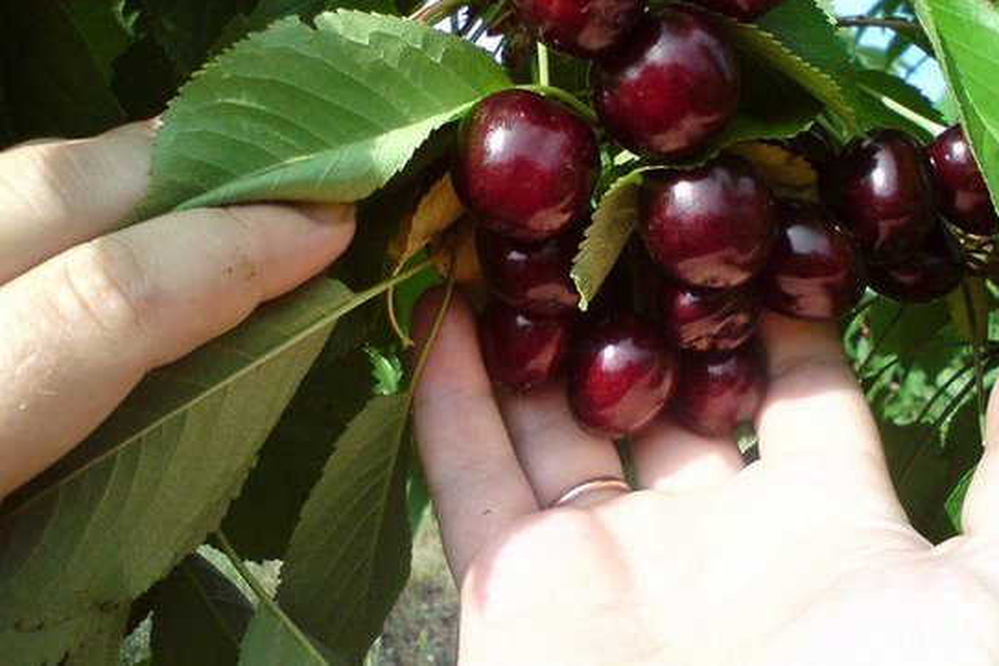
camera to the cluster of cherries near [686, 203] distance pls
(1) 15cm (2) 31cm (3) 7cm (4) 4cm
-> (2) 31cm
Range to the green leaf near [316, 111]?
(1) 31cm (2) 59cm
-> (1) 31cm
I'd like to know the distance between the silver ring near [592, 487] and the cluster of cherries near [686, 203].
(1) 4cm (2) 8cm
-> (2) 8cm
